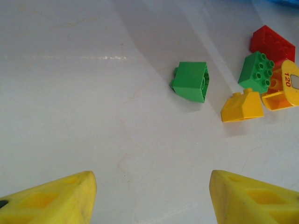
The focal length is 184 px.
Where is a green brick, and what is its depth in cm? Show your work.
Pixel: (190, 81)
Edge pixels: (186, 99), (194, 61)
Apparent span = √((194 − 186)² + (99 − 61)²) = 39 px
True span ≈ 3.9 cm
Depth = focal length × true span ÷ apparent span = 184 × 3.9 ÷ 39 = 18.4 cm
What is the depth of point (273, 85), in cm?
23.9
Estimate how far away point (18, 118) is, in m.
0.14
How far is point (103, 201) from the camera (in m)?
0.15
